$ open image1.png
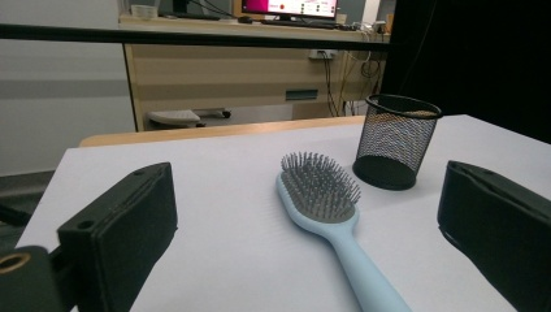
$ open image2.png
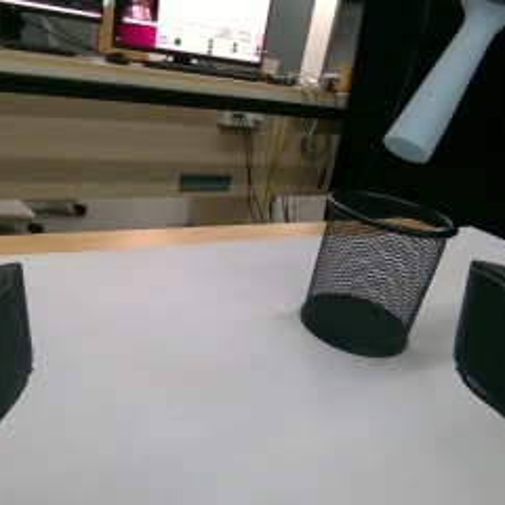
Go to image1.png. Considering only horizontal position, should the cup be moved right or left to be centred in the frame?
left
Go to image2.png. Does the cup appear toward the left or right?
right
